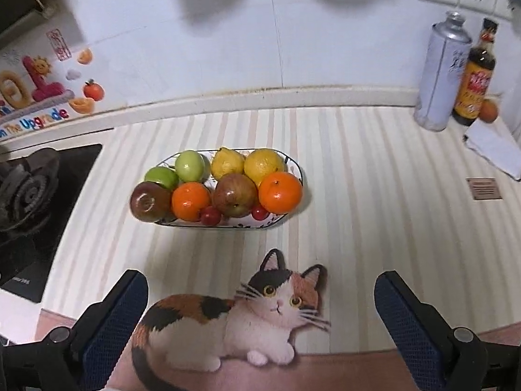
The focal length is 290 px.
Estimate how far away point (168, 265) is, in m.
0.43
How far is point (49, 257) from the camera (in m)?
0.46
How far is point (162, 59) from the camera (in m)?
0.53
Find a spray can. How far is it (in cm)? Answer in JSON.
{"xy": [443, 68], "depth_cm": 40.7}
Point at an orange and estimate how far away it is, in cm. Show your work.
Pixel: (281, 191)
Opposite edges: (264, 208), (295, 177)
Apparent size = √((295 - 264)² + (208 - 177)²) = 44 px
True size ≈ 6.0 cm
Depth = focal length × true size / apparent size = 290 × 6.0 / 44 = 39.5 cm
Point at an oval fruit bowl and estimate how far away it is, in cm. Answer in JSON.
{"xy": [229, 223], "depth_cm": 44.0}
